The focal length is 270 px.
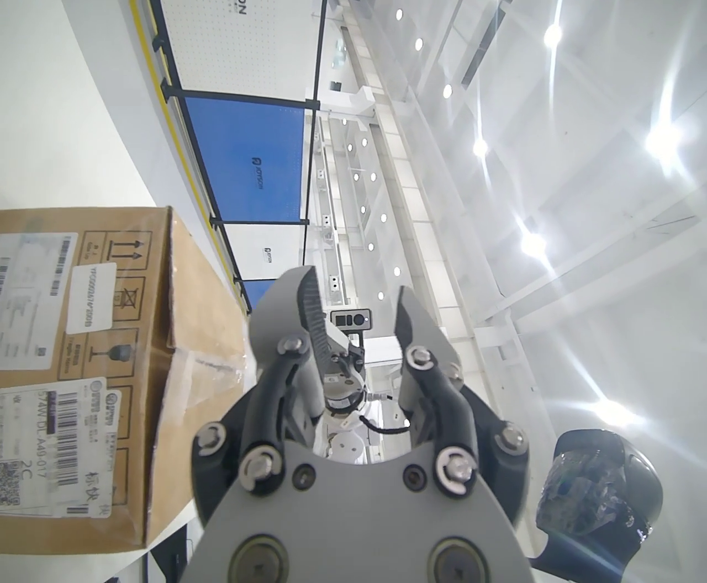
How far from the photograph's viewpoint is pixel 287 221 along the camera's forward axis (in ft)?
10.51

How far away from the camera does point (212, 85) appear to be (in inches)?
74.27

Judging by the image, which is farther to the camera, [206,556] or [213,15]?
[213,15]

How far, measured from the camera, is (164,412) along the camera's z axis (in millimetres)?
188

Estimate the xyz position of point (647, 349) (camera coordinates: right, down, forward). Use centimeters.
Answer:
(317.4, 64.6, 267.2)

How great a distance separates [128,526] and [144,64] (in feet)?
7.94

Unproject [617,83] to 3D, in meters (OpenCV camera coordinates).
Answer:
(2.951, -2.397, 2.639)

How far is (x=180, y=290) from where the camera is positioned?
218 mm

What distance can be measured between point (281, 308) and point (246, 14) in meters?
2.38

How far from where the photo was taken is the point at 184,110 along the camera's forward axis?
2.02 meters

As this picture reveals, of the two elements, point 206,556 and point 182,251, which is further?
point 182,251

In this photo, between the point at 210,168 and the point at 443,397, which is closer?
the point at 443,397

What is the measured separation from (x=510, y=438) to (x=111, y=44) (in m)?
2.14

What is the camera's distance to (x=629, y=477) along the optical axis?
393 mm

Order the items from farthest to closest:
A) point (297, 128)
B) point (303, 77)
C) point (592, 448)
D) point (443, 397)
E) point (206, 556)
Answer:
1. point (297, 128)
2. point (303, 77)
3. point (592, 448)
4. point (443, 397)
5. point (206, 556)

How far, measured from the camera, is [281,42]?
1.70 m

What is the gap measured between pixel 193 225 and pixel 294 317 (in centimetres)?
290.0

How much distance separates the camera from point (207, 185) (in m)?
2.64

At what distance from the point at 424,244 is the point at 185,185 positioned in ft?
14.60

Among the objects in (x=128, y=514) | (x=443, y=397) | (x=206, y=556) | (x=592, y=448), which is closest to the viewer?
(x=206, y=556)

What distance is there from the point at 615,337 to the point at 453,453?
4.24 m

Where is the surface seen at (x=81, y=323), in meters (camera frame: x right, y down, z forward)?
(-0.211, 0.024, 0.186)

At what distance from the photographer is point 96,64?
3.506 feet
